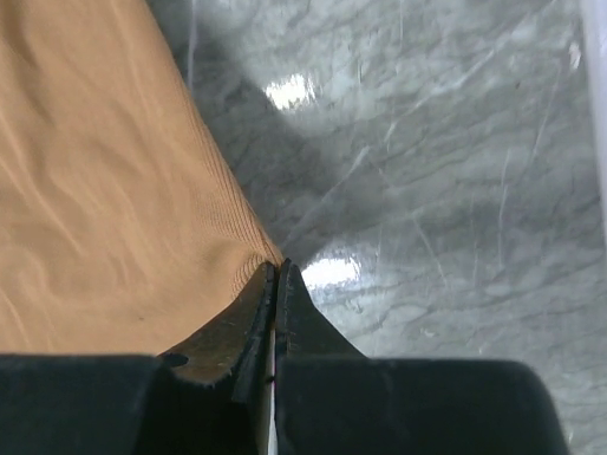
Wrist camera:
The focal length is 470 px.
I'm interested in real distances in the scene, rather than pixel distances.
Can you measure point column 389, row 65 to point column 280, row 176? No need to be exact. Reply in plain English. -> Straight-line distance, point column 389, row 65 to point column 280, row 176: 0.07 metres.
How far from the camera would you say point column 423, row 119 is? No need to be exact. Answer in a sentence. -> From the look of it, point column 423, row 119 is 0.19 metres from the camera.
Can you tell me which is farther away, point column 138, row 345 or point column 389, row 65? Answer in a sentence. -> Out of point column 138, row 345 and point column 389, row 65, the one further from the camera is point column 138, row 345.
Measure the straight-line distance from point column 259, row 193 to point column 423, row 119. No need to be exact. Answer in a sentence. -> The direct distance between point column 259, row 193 and point column 423, row 119 works out to 0.08 metres.
Estimate the true distance between point column 187, row 298 and point column 221, row 5. No need to be exact. Answer in a sentence. -> Point column 187, row 298 and point column 221, row 5 sit about 0.13 metres from each other.
Compute the depth of point column 280, row 176 in camera coordinates. No need to be exact. Answer in a sentence. -> Looking through the camera, point column 280, row 176 is about 0.21 metres away.
i need the depth for point column 187, row 298
No need to be exact. Answer in a sentence. -> In camera coordinates, point column 187, row 298 has a depth of 0.22 metres.
